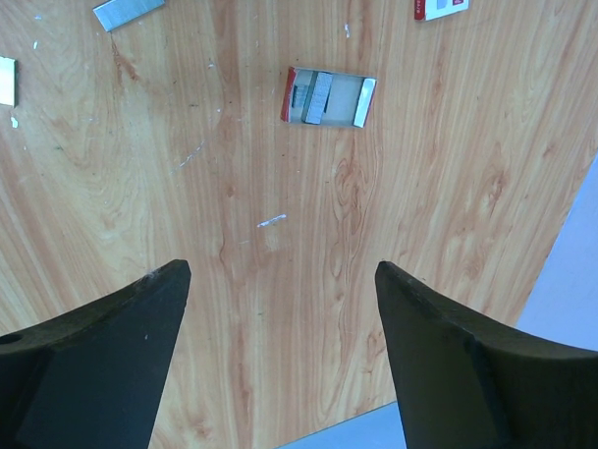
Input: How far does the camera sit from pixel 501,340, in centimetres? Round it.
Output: 7 centimetres
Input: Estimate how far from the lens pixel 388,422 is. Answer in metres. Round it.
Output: 0.66 metres
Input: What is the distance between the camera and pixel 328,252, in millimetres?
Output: 372 millimetres
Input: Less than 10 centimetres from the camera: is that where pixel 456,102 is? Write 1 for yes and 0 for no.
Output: 0
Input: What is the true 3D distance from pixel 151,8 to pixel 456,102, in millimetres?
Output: 255 millimetres
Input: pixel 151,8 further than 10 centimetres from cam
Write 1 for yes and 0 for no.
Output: 1
